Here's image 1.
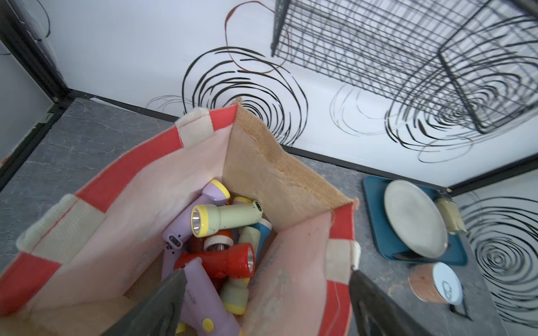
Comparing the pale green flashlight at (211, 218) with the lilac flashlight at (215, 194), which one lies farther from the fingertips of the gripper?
lilac flashlight

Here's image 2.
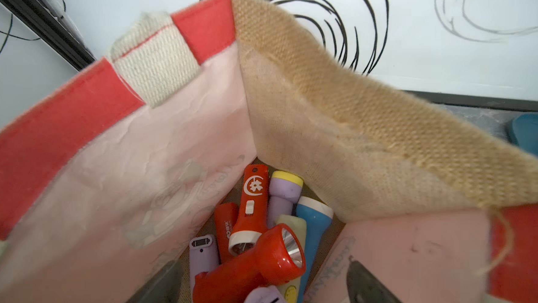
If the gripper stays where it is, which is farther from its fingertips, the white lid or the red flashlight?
white lid

